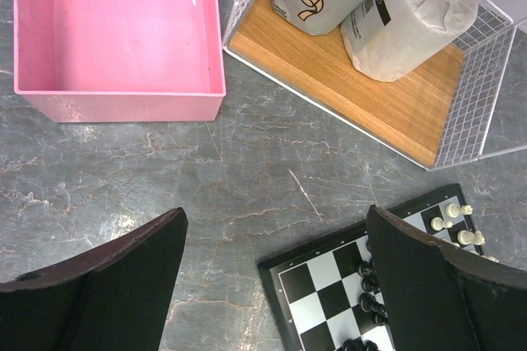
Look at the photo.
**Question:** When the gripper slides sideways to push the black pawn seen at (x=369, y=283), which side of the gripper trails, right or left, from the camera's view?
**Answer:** left

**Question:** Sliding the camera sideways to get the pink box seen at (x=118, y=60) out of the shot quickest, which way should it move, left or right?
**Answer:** right

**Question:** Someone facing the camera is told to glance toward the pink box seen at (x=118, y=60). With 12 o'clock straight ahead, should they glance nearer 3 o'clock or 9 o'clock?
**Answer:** 3 o'clock

